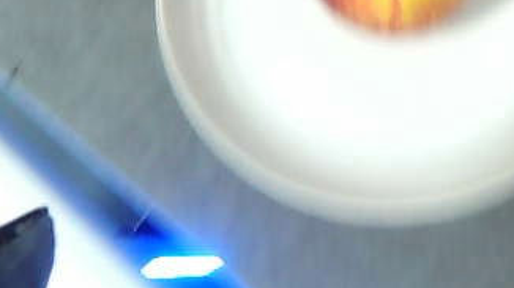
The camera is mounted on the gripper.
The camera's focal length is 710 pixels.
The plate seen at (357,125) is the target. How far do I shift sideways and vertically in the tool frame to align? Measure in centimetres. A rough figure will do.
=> 2 right / 5 down
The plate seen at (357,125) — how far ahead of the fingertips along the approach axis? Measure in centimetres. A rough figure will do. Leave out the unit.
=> 16
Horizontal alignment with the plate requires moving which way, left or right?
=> right
